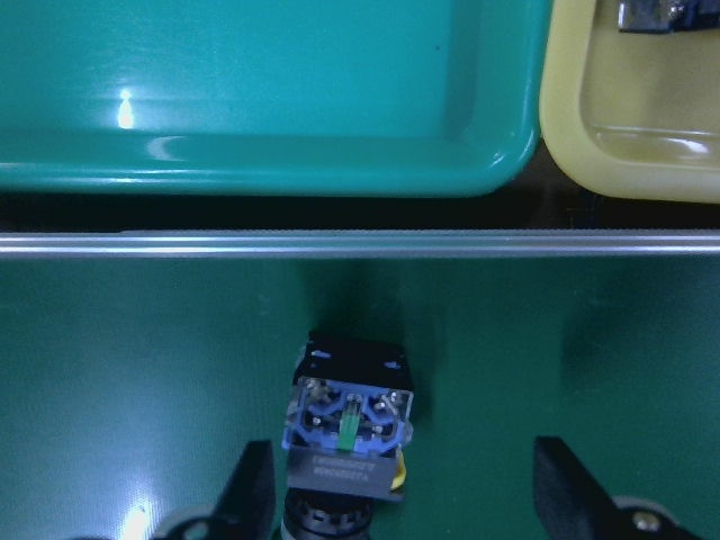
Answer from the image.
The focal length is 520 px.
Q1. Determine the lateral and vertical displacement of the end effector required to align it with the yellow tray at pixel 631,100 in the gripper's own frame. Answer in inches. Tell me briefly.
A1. The gripper should go 3.8 in right and 4.7 in up.

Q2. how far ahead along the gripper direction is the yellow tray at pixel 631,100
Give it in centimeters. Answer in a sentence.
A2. Projected onto the approach axis, the distance from the fingertips to the yellow tray at pixel 631,100 comes to 6.6 cm.

